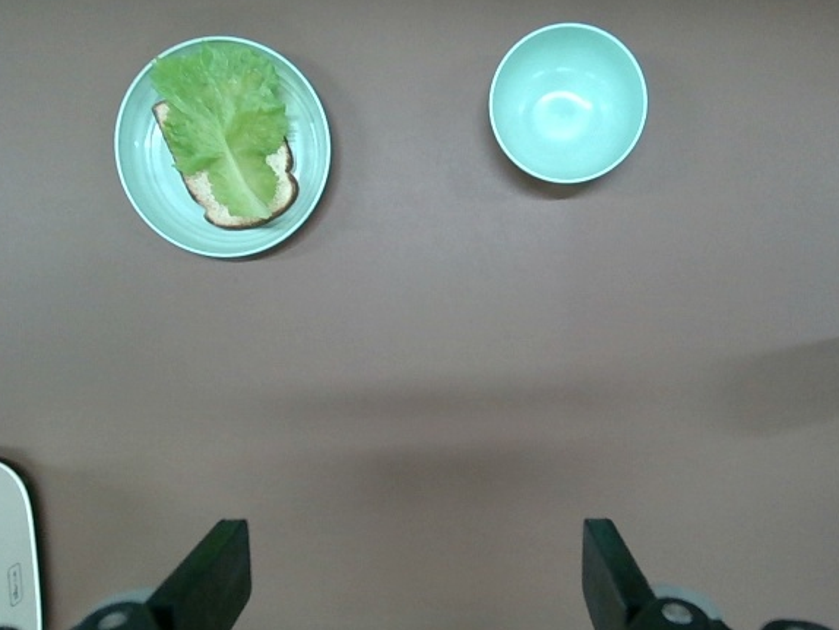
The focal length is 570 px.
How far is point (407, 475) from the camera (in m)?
0.569
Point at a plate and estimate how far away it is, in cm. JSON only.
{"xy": [154, 186], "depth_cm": 53.6}
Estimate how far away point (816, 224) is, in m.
0.545
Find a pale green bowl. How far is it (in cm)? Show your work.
Position in the image: (567, 103)
Opposite edges: (567, 24), (567, 181)
Size in the image = 181 − 24 = 157 px
Physical size ≈ 13.3 cm
Depth = focal length × physical size ÷ size in the image = 570 × 13.3 ÷ 157 = 48.3 cm
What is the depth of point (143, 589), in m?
0.582
